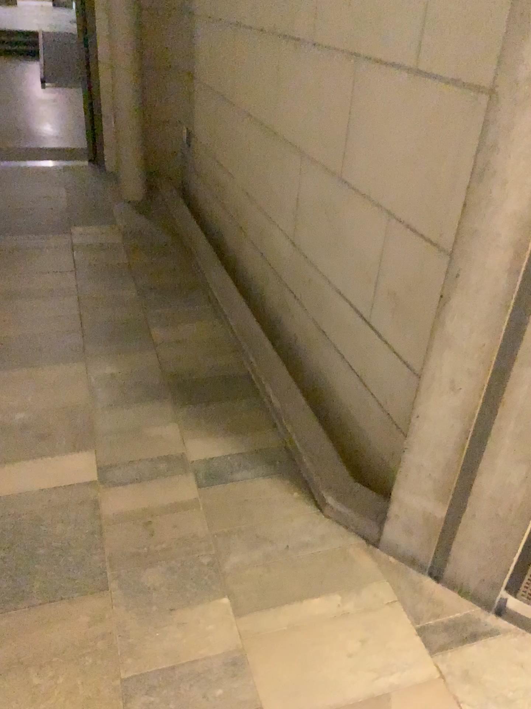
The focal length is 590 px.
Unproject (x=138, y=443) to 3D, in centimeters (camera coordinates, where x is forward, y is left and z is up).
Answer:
(209, 45, -34)

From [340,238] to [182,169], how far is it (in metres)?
2.80

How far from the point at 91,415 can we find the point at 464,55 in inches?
66.2

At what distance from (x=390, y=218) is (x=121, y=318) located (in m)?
1.51

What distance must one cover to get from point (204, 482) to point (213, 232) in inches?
97.4

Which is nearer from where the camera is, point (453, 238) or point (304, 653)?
point (453, 238)

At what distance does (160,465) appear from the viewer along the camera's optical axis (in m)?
2.00

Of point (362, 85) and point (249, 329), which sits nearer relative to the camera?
point (362, 85)

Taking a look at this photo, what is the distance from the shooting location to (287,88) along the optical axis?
8.30 feet

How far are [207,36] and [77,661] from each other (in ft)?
11.9

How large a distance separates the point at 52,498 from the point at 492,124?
1.59 m

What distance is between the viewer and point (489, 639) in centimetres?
153

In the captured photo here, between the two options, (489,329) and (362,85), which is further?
(362,85)

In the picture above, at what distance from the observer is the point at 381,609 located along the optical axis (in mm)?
1586

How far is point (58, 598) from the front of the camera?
153cm

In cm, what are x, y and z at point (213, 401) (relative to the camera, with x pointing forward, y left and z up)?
(233, 20, -22)

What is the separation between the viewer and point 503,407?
1349 mm

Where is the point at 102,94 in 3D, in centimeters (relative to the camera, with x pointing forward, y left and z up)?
(478, 132, 206)

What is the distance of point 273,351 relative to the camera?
9.51ft

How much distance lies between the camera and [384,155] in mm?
1824

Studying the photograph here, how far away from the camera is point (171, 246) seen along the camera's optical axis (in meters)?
3.71

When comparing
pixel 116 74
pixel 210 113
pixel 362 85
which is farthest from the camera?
pixel 116 74

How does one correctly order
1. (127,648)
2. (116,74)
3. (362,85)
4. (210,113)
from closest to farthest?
(127,648), (362,85), (210,113), (116,74)
